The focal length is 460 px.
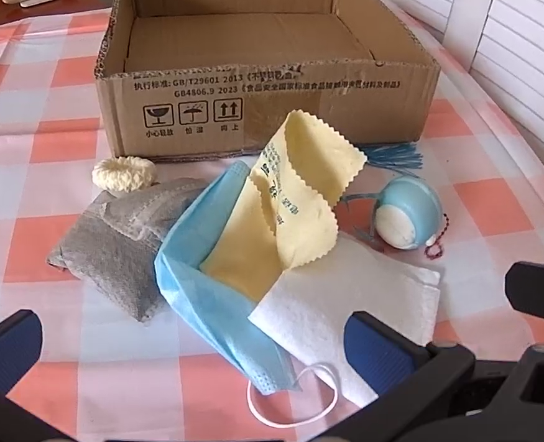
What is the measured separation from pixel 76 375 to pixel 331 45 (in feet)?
1.288

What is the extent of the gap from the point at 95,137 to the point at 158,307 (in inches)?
6.65

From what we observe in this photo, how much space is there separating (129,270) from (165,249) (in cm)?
4.0

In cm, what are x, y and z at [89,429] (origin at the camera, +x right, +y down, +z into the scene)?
(-8.9, 10.8, 20.6)

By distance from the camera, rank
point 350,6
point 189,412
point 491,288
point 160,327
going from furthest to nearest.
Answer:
point 350,6 > point 491,288 > point 160,327 > point 189,412

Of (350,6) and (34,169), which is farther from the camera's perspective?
(350,6)

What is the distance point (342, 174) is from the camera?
260 millimetres

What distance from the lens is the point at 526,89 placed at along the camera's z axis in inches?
18.87

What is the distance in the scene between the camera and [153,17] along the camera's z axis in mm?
479

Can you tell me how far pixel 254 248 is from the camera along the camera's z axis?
0.884ft

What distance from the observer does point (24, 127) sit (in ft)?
1.145

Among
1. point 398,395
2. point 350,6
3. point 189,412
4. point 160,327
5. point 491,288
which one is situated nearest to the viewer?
point 398,395

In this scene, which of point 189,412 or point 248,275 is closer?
point 189,412

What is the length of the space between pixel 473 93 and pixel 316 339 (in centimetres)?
36.3

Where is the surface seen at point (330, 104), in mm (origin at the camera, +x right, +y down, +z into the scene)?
(44, -84, 329)

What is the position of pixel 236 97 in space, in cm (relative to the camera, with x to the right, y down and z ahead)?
(-2.3, -8.4, 30.8)

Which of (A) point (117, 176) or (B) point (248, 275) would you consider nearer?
(B) point (248, 275)

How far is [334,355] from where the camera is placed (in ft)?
0.722

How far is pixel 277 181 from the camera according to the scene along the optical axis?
0.840 ft

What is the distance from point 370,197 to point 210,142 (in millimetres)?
125

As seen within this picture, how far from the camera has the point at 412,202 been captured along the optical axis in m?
0.282

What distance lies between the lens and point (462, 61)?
1.753ft

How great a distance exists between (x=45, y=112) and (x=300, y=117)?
0.805 feet
